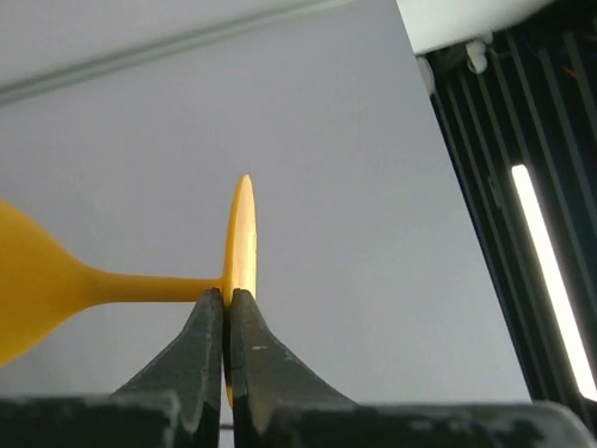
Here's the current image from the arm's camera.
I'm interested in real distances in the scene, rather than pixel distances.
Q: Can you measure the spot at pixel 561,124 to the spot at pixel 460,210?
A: 1566 mm
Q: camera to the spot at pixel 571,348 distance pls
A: 2525 mm
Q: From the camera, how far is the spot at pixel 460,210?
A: 966 mm
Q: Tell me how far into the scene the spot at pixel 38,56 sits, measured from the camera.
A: 760 mm
